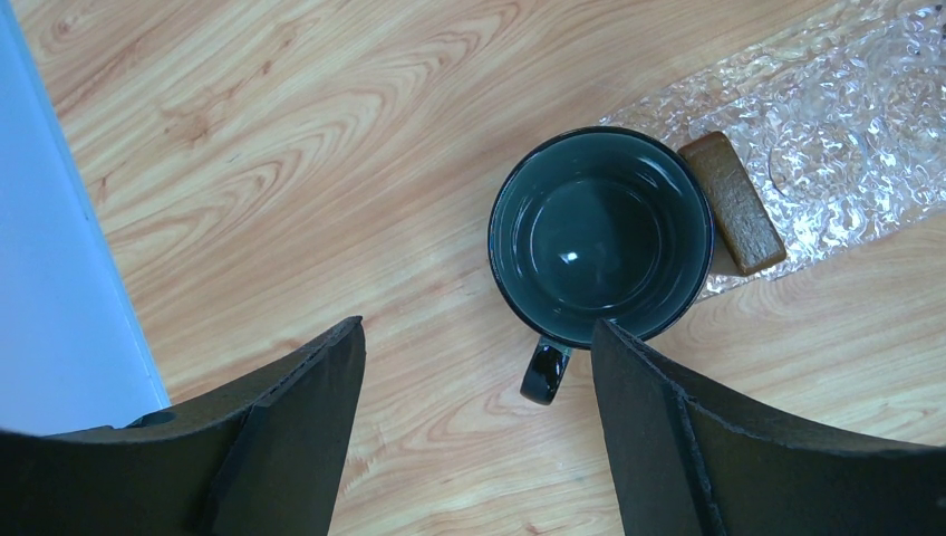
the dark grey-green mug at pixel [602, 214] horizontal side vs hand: Right
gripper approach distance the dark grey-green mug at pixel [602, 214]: 11.7 centimeters
